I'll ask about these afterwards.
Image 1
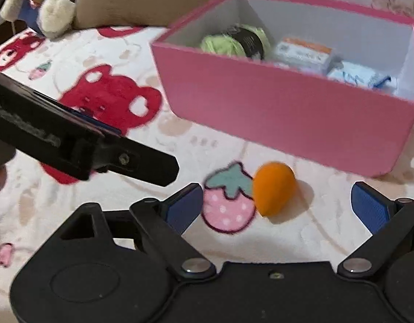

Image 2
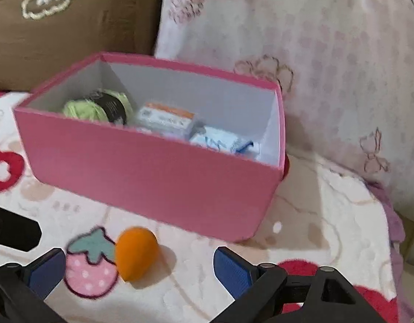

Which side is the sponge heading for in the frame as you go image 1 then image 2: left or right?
left

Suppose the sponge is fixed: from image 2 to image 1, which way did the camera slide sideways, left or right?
left

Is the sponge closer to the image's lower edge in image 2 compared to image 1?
yes

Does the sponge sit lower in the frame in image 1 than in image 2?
no

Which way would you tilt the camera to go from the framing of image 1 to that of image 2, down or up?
up

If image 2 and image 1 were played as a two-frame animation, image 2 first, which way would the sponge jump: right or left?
right

